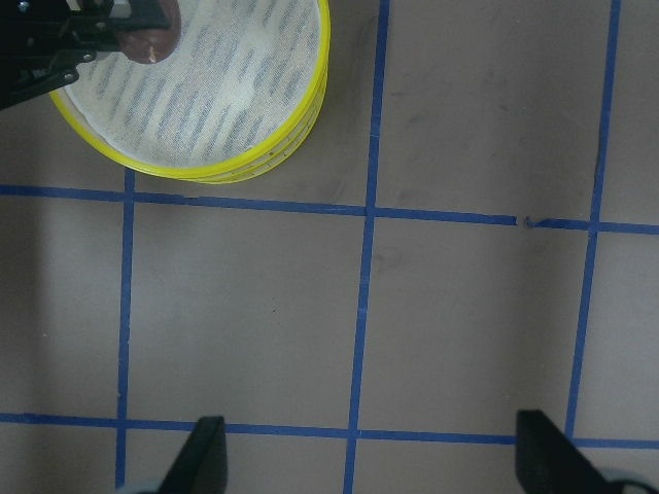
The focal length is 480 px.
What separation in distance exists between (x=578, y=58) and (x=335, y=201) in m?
0.288

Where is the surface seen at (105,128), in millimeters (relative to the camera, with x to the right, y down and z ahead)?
(-186, -93, 383)

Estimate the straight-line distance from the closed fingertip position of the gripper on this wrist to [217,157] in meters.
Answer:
0.291

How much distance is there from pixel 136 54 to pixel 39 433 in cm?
42.7

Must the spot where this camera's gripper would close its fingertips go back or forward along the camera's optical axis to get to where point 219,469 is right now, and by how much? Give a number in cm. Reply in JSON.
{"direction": "back", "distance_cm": 2.3}

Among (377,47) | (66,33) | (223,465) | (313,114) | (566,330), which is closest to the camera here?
(223,465)

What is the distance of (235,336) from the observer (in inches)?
19.64

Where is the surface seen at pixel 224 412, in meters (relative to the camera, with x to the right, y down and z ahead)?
(-0.118, 0.180, 0.507)

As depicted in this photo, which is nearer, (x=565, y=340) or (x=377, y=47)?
(x=377, y=47)

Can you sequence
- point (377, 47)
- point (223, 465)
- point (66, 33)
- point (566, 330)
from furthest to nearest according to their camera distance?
1. point (566, 330)
2. point (377, 47)
3. point (66, 33)
4. point (223, 465)

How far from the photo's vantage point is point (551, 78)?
48.5 cm

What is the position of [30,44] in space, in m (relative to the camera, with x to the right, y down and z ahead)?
(-0.153, -0.100, 0.236)

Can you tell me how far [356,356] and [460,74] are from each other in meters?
0.311

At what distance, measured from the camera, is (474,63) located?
480 millimetres

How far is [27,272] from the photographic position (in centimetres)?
48.3

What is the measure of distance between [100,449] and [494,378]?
1.409ft

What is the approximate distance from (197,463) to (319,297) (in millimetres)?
383

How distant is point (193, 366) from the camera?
50.0cm

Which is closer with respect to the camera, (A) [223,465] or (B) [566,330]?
(A) [223,465]

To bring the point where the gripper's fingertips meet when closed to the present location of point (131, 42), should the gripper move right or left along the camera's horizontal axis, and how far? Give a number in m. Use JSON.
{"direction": "left", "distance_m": 0.133}

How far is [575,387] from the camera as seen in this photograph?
1.706 feet

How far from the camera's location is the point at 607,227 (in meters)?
0.503

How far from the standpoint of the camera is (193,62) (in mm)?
387

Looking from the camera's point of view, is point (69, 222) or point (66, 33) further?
point (69, 222)

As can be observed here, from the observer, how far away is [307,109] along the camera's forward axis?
1.185 ft

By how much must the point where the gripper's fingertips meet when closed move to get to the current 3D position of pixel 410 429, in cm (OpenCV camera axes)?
(7.0, 14.2, 35.7)

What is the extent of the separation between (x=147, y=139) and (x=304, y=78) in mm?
138
